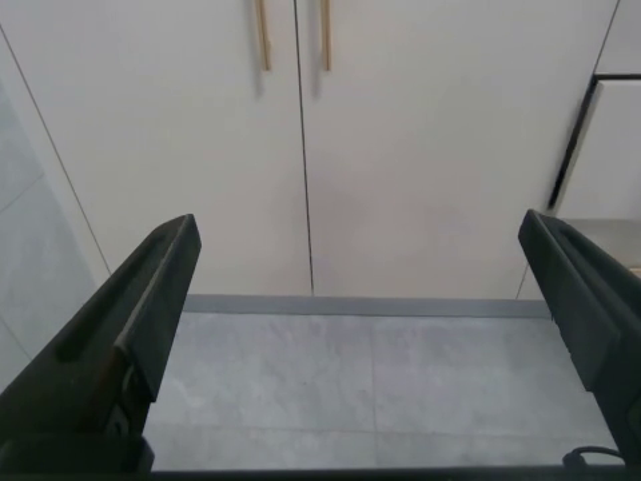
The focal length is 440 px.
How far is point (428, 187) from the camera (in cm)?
72.8
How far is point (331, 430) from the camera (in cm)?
80.5
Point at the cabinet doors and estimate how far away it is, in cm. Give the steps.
Location: (437, 147)
Edges: (306, 148), (562, 148)
Apparent span = 562 − 306 = 256 px
Actual span ≈ 39.8 cm
Distance = focal length × actual span ÷ apparent span = 440 × 39.8 ÷ 256 = 68.4 cm
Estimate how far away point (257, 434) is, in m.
0.801
